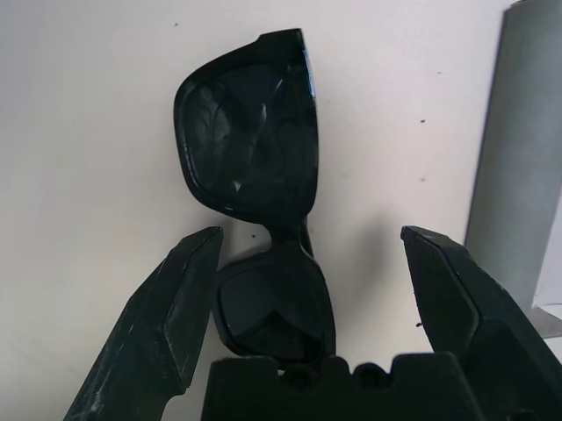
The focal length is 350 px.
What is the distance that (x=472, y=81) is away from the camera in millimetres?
152

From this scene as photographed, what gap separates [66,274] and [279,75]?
0.385ft

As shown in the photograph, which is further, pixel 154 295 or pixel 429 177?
pixel 429 177

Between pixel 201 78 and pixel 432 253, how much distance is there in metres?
0.094

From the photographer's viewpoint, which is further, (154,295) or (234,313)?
(234,313)

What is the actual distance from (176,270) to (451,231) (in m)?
0.143

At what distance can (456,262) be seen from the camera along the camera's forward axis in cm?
9.5

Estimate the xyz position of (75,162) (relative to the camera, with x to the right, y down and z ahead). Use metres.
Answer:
(-0.076, -0.019, 0.131)

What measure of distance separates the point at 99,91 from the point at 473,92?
15.5cm

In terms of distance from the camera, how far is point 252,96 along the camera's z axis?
119 mm

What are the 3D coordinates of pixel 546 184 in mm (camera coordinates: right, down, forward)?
(113, -11, 144)

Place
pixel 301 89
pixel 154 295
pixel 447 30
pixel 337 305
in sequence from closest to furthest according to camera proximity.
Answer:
pixel 154 295 < pixel 301 89 < pixel 447 30 < pixel 337 305

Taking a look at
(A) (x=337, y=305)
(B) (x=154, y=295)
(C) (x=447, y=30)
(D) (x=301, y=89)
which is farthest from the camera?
(A) (x=337, y=305)

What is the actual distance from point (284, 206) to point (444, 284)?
0.061 meters

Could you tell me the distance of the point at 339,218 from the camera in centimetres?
16.2

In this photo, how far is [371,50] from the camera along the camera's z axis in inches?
5.47

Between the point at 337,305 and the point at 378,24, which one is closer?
the point at 378,24

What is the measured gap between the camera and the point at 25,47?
115 mm

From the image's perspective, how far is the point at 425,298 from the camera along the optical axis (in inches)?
4.20

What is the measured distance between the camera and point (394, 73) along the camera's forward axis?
5.67 inches

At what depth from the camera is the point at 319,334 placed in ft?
0.507

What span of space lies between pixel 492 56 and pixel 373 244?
98 millimetres

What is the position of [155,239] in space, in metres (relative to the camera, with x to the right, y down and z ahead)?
(-0.051, 0.012, 0.147)
